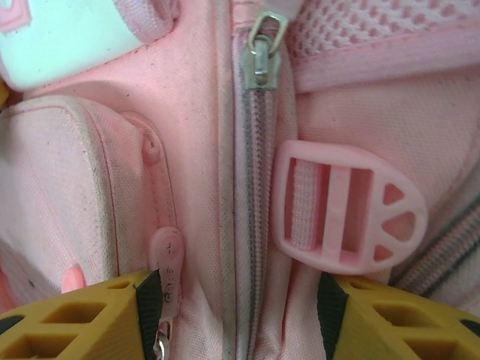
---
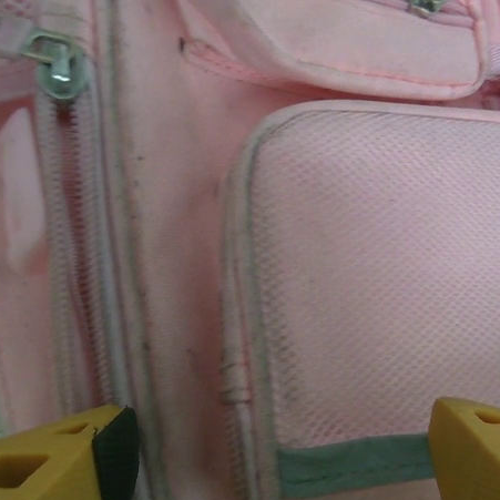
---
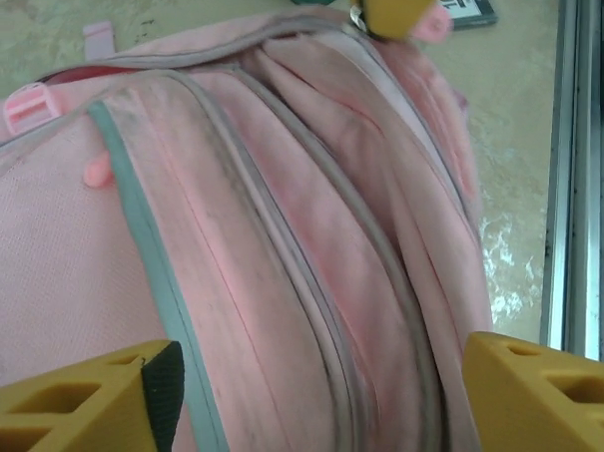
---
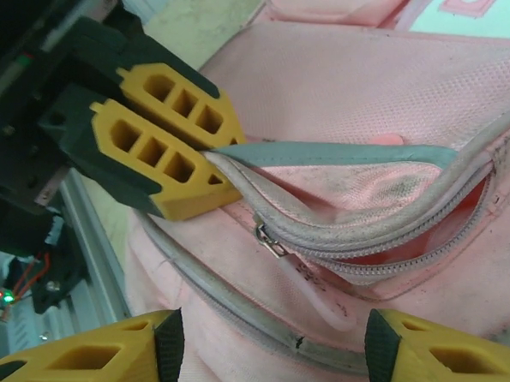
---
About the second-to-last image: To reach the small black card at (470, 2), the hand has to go right.
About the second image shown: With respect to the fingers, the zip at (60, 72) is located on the left.
